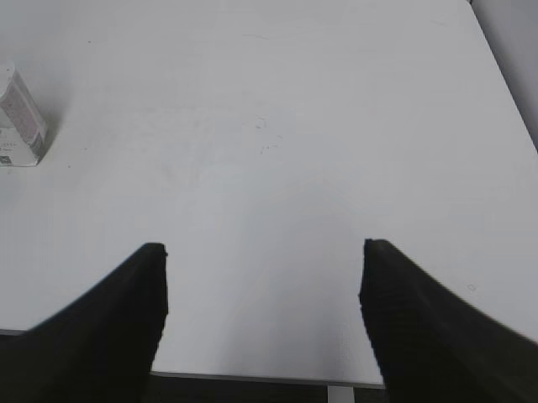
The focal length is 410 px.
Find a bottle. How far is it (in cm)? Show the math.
Location: (18, 117)
Endpoints: (23, 80), (23, 166)
Size in pixels = 166 - 80 = 86 px
Actual size ≈ 8.9 cm
Distance = focal length * actual size / size in pixels = 410 * 8.9 / 86 = 42.4 cm
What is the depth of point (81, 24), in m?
0.585
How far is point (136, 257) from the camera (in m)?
0.106
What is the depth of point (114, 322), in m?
0.083
